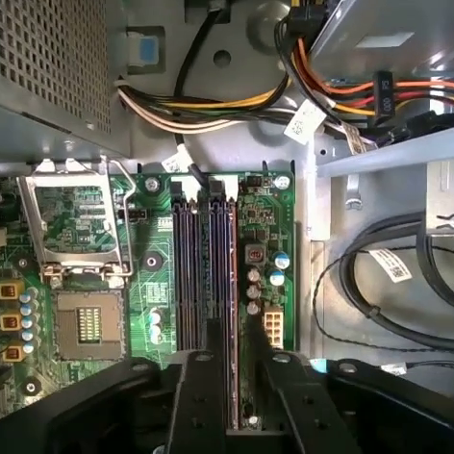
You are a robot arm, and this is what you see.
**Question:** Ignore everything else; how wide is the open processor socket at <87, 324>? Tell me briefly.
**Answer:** About 38 mm.

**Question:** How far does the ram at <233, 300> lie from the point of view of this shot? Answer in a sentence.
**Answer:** I'd say 203 mm.

